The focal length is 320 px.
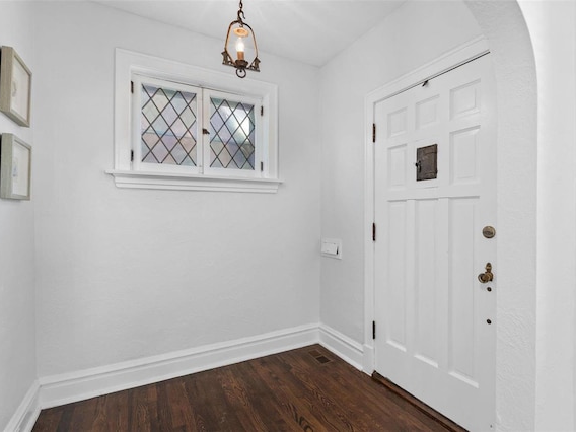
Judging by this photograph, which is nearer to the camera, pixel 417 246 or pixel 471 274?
pixel 471 274

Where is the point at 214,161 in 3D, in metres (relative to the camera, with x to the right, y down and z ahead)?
(-0.60, -0.45, 2.64)

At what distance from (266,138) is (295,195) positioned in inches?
22.2

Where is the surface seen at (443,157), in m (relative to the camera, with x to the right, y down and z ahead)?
(0.92, -0.34, 1.84)

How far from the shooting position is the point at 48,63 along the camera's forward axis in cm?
207

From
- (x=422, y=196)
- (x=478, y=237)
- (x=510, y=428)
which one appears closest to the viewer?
(x=510, y=428)

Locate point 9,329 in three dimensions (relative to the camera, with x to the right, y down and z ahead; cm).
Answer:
(-137, 56, 164)

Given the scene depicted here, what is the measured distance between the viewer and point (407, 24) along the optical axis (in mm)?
2067

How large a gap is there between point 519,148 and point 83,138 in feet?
7.99

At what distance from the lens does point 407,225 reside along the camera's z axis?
6.88 feet

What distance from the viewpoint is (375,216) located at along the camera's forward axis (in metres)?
2.36

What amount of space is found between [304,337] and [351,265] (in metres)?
0.85

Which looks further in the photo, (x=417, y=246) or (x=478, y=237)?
(x=417, y=246)

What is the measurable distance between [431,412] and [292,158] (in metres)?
2.13

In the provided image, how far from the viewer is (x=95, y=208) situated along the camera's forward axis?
219 centimetres

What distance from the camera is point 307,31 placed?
8.03 ft

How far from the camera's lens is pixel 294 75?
2892mm

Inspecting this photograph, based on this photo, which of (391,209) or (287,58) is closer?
(391,209)

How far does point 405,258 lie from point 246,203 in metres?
1.33

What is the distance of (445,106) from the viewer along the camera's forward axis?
5.99 feet

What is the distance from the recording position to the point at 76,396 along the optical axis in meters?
2.12

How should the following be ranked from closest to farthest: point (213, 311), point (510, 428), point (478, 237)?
point (510, 428)
point (478, 237)
point (213, 311)

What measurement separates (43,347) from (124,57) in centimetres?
198
